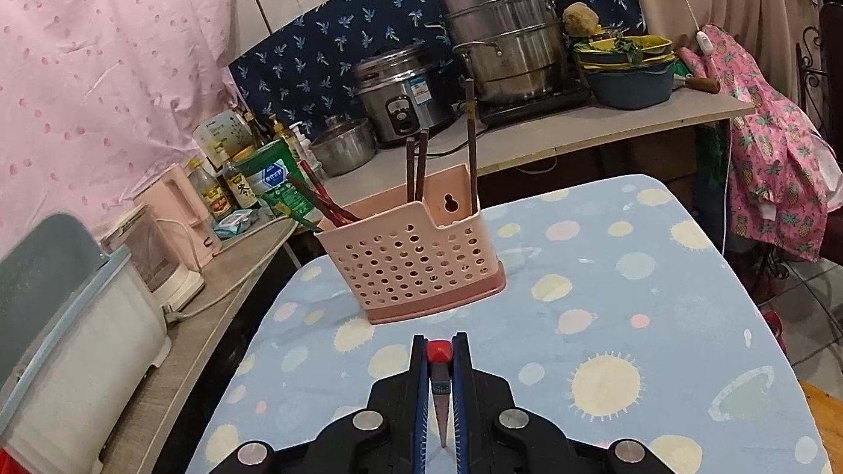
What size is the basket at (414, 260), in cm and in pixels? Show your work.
Real span ≈ 18.1 cm
Edge pixels: (343, 276), (485, 225)
Span in the image = √((485 − 343)² + (276 − 225)²) = 151 px
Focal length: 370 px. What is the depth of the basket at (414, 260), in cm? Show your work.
Depth = focal length × real span / span in the image = 370 × 18.1 / 151 = 44.4 cm
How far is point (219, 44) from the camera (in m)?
1.013
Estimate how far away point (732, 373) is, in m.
0.234
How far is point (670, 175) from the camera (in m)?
0.781
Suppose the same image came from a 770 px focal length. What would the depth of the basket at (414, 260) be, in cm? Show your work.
Depth = focal length × real span / span in the image = 770 × 18.1 / 151 = 92.3 cm
